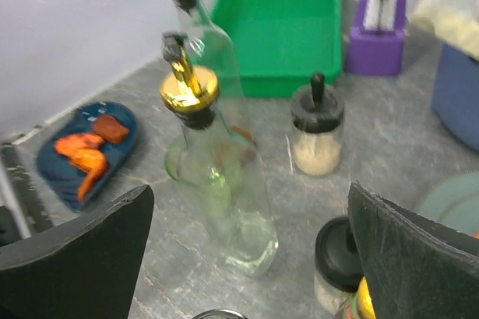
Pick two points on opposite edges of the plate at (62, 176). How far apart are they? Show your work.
True span ~ 16.7 cm
Edge pixels: (52, 189), (127, 108)
Span in the image = sqrt((127 - 52)**2 + (189 - 108)**2) = 110 px
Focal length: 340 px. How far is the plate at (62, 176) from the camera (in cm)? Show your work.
Depth = focal length * true span / span in the image = 340 * 16.7 / 110 = 51.6 cm
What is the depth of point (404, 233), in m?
0.09
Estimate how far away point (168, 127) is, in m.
0.55
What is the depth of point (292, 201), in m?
0.44
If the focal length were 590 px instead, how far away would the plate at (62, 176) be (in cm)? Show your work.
Depth = focal length * true span / span in the image = 590 * 16.7 / 110 = 89.6 cm
